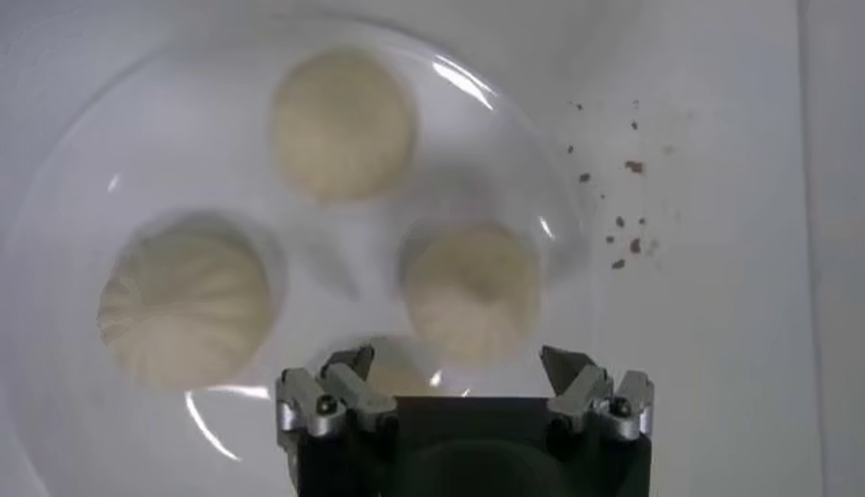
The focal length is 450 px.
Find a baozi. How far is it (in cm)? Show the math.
Pixel: (471, 288)
Endpoints: (457, 224), (491, 359)
Span in the image = √((491 − 457)² + (359 − 224)²) = 139 px
True span ≈ 8.7 cm
Distance = focal length × true span ÷ span in the image = 450 × 8.7 ÷ 139 = 28.2 cm
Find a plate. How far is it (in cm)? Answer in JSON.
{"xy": [81, 149], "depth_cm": 22.3}
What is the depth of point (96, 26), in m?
0.252
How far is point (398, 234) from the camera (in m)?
0.273
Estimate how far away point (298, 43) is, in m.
0.249
